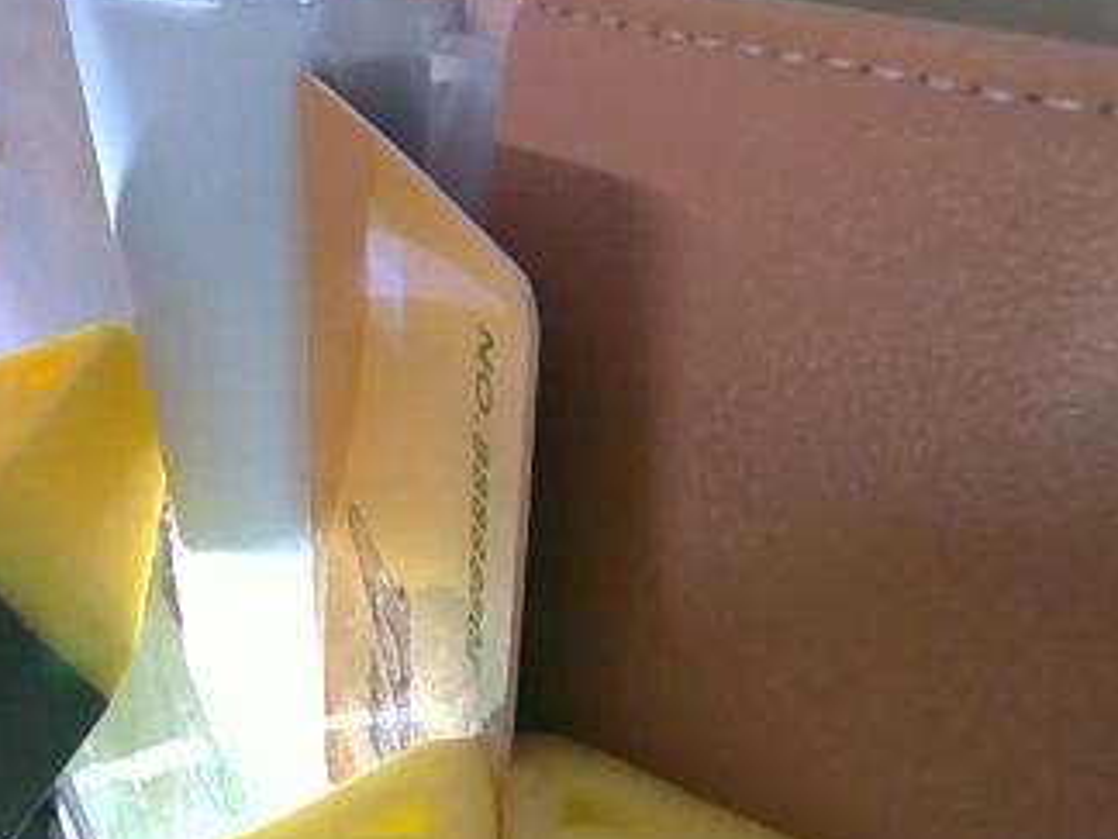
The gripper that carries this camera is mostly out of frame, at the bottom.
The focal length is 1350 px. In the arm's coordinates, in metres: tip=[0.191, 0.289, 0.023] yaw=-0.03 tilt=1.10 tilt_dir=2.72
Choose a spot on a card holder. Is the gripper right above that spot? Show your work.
Card holder: pixel (1033, 416)
Spot straight below the gripper: (665, 760)
Gap right in the picture ≈ 0.037 m
Gap up in the picture ≈ 0.032 m
Picture right, in the arm's axes = (cos(yaw), sin(yaw)) = (cos(-0.03), sin(-0.03)) = (1.000, -0.030)
Picture up, in the arm's axes = (-sin(yaw), cos(yaw)) = (0.030, 1.000)
Move = gap right * picture right + gap up * picture up = 0.037 * (1.000, -0.030) + 0.032 * (0.030, 1.000) = (0.038, 0.031) m
Target = tip + move = (0.191, 0.289) + (0.038, 0.031) = (0.229, 0.320) m
Distance to move = sqrt(0.038^2 + 0.031^2) = 0.049 m
Lined up (within 0.02 m)? 0.049 >= 0.02, so no
